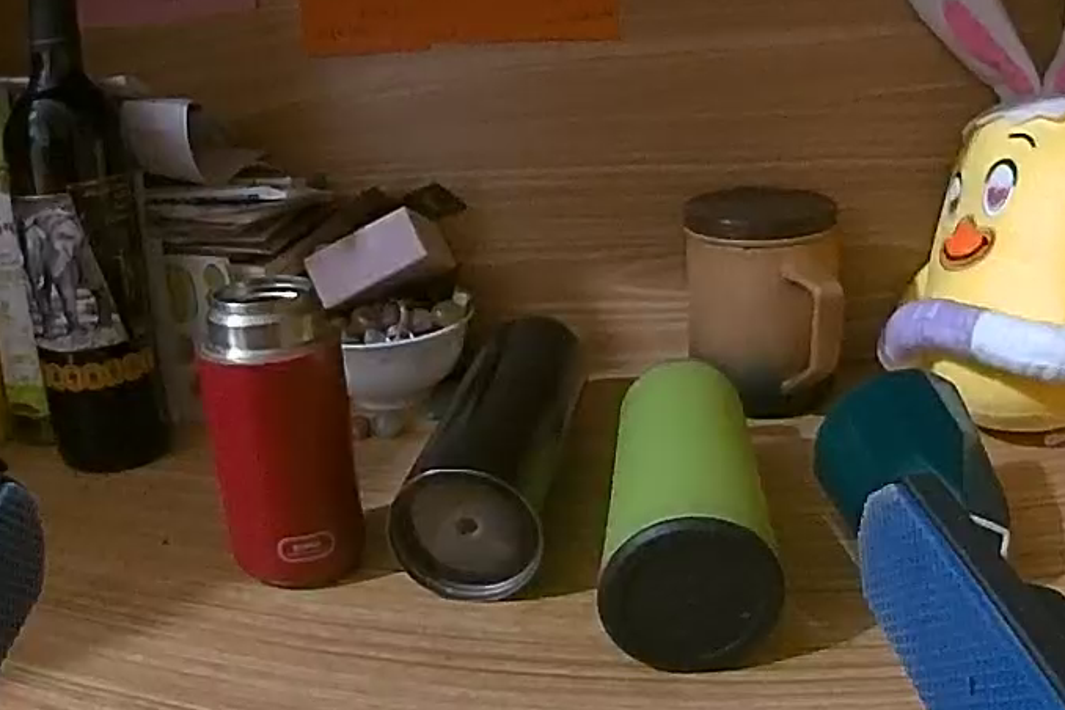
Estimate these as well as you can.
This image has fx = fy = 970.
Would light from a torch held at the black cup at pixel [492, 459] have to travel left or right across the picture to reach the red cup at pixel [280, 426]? left
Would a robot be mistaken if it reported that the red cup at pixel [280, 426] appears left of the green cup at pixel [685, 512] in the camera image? no
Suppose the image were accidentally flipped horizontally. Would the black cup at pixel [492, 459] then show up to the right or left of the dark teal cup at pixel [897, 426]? right
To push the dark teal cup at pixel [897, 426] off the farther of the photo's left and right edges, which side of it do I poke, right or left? right
